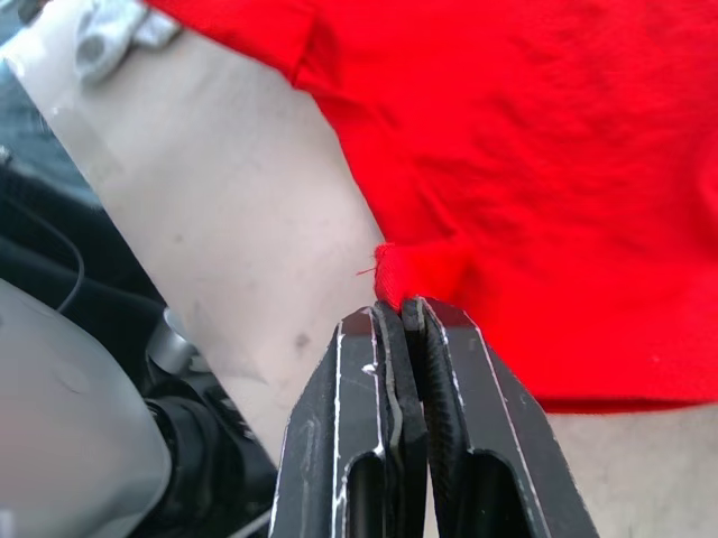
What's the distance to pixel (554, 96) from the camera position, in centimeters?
about 19.2 cm
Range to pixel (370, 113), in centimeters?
about 22.8 cm
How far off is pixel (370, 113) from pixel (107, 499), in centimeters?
about 20.7 cm
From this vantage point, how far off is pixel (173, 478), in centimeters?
about 24.8 cm
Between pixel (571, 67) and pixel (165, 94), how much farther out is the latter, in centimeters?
about 16.4 cm
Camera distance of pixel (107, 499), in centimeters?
about 16.5 cm
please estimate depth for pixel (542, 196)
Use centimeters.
about 17.8 cm
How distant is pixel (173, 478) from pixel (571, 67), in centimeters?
about 29.6 cm
